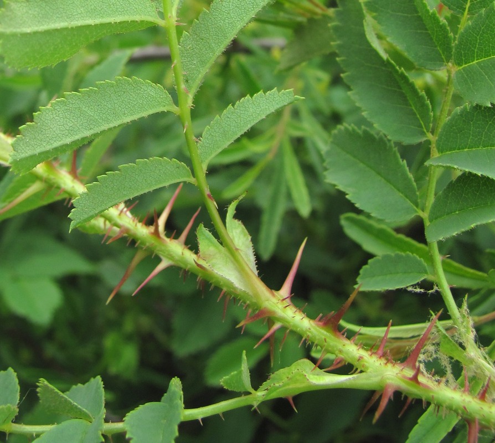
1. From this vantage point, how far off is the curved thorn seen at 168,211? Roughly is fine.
The camera is 12 cm from the curved thorn seen at 168,211.
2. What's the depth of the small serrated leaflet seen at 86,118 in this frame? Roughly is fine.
Looks like 10 cm.
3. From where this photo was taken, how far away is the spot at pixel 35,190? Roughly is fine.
Roughly 12 cm.
